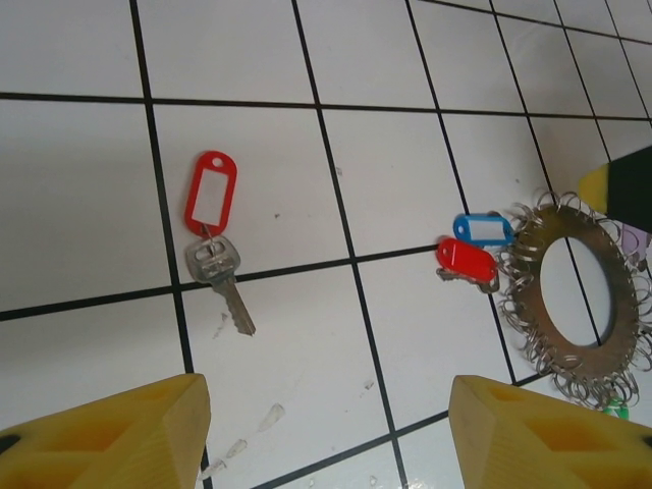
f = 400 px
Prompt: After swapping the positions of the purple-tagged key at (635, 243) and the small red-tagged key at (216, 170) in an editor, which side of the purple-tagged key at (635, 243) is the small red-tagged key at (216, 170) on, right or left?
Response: right

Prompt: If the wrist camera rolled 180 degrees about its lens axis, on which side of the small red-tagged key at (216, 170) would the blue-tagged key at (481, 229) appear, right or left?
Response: left

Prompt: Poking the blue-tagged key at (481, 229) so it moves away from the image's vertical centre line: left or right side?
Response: left

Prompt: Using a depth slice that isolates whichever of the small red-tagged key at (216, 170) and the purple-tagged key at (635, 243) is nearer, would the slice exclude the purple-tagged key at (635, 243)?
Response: yes

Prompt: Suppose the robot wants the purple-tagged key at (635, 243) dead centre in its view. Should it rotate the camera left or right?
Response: right

